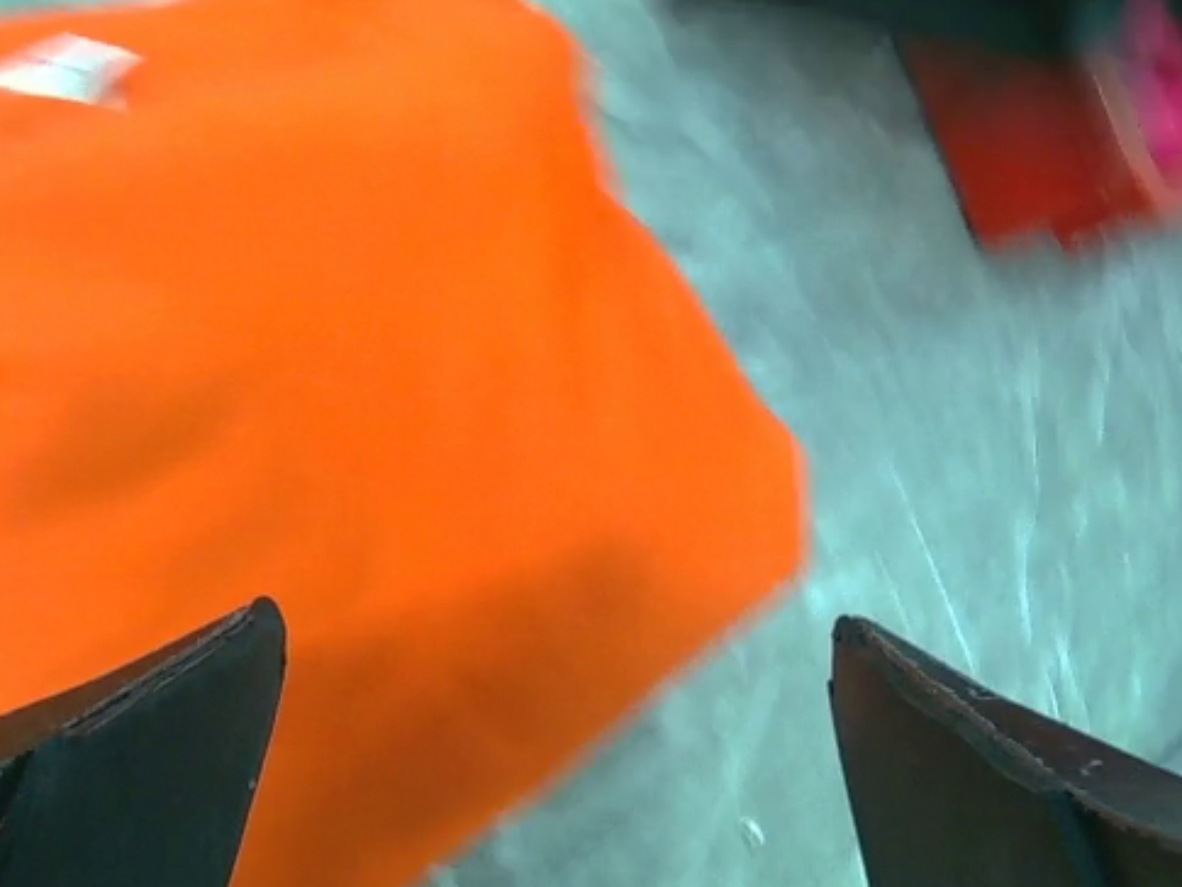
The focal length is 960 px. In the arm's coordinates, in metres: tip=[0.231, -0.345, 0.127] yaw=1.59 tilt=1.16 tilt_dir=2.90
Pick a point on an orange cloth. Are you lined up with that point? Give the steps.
Orange cloth: at (315, 330)
Where the gripper would land if lowered straight down: (364, 659)
Gap right in the image ≈ -0.020 m
Gap up in the image ≈ 0.077 m
Image right, in the arm's axes = (cos(yaw), sin(yaw)) = (cos(1.59), sin(1.59)) = (-0.019, 1.000)
Image up, in the arm's axes = (-sin(yaw), cos(yaw)) = (-1.000, -0.019)
Move = gap right · image right + gap up · image up = -0.020 · (-0.019, 1.000) + 0.077 · (-1.000, -0.019) = (-0.077, -0.021) m
Goal = tip + move = (0.231, -0.345) + (-0.077, -0.021) = (0.154, -0.366) m
Length of the move = √((-0.077)² + (-0.021)²) = 0.080 m
Lined up (within 0.02 m)? 0.080 ≥ 0.02, so no
